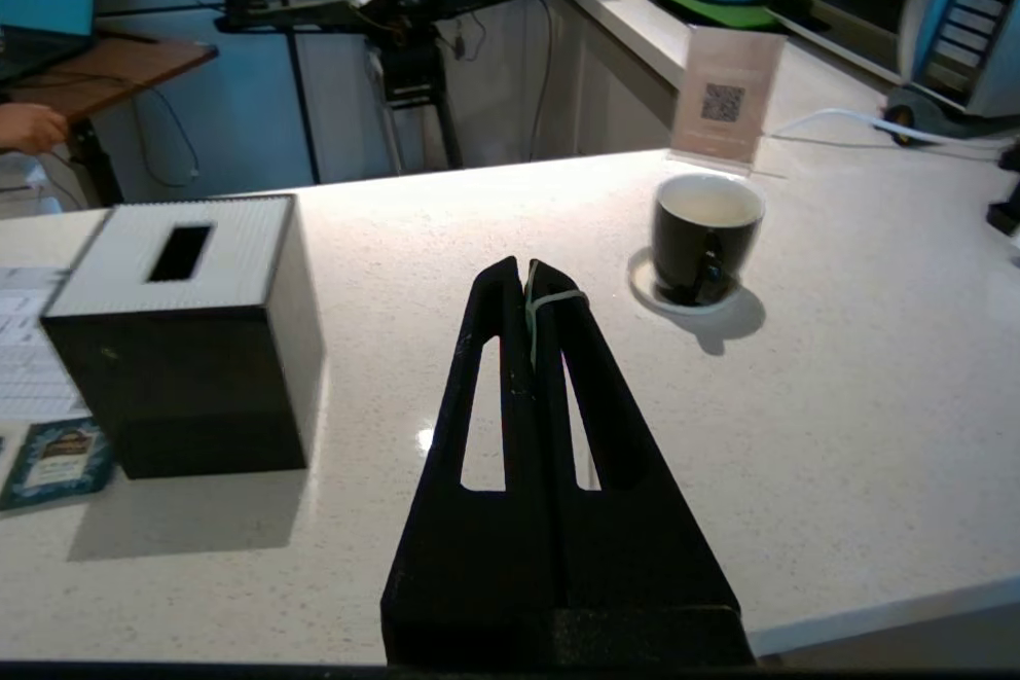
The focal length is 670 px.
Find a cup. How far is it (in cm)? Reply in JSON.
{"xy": [706, 237], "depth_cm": 54.6}
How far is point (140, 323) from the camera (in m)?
0.369
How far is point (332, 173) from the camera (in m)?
2.038
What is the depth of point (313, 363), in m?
0.506
